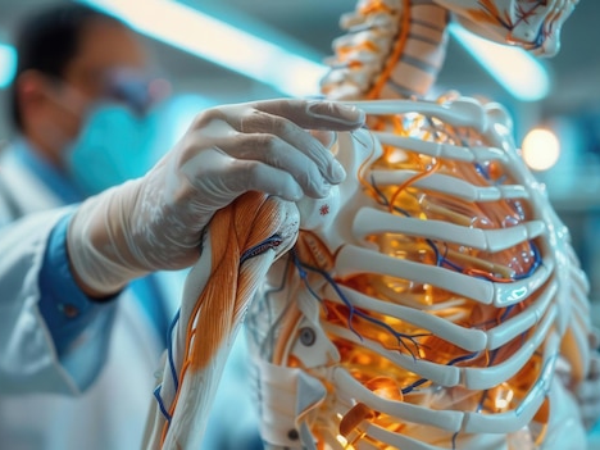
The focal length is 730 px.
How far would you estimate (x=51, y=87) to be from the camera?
5.49 ft

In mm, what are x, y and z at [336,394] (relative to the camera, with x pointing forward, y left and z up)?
(621, -31, -144)

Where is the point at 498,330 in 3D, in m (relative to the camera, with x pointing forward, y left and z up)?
(0.60, -0.16, -0.09)

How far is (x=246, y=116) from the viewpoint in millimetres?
537

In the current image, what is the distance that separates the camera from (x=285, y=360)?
2.14 ft

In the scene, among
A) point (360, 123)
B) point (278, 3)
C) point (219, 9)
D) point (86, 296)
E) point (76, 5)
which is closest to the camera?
point (360, 123)

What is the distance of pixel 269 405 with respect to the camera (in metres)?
0.66

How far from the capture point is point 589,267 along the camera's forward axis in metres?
2.74

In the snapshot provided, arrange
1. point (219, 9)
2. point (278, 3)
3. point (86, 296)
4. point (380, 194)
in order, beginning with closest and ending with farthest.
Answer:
point (380, 194) → point (86, 296) → point (219, 9) → point (278, 3)

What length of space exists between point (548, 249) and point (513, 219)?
50 millimetres

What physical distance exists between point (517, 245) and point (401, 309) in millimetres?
131

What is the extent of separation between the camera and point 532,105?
3.06m

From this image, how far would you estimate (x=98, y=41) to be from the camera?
170 centimetres

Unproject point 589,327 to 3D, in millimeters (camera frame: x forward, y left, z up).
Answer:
(792, -307, -109)

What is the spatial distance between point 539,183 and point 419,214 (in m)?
0.16

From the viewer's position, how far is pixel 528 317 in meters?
0.63

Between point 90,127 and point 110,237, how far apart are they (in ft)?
3.30

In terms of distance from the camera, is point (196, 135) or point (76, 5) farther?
point (76, 5)

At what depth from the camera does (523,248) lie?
65cm

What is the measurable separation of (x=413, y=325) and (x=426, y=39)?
0.28m

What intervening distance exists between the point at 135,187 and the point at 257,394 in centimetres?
23

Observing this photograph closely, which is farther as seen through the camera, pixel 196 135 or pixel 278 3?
pixel 278 3

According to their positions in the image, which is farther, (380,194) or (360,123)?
(380,194)
